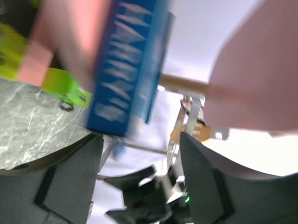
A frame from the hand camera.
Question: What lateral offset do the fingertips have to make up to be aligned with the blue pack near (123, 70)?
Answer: Left by 1.2 cm

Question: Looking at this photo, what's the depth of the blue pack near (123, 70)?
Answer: About 12.9 cm

